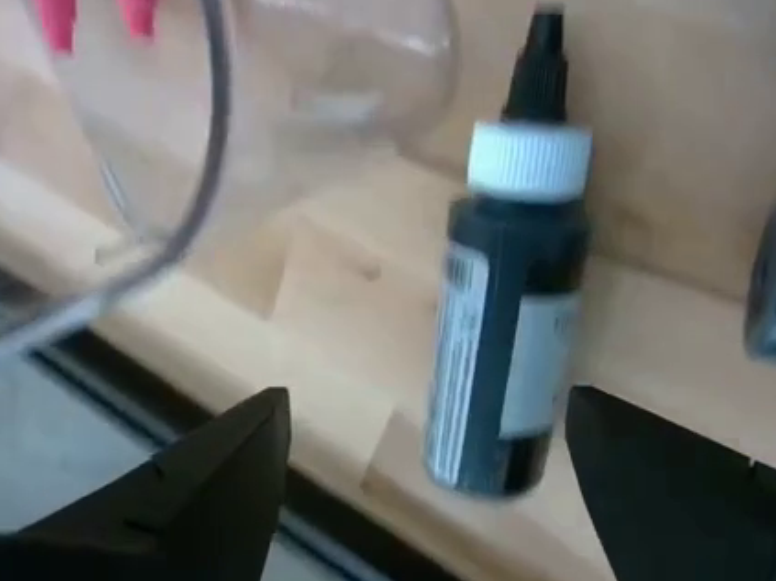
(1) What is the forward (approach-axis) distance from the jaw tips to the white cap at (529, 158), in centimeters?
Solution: roughly 4.0 centimeters
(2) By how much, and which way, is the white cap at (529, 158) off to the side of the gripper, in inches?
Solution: 0.9 inches to the right
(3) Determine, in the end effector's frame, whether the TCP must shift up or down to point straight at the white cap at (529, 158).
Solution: up
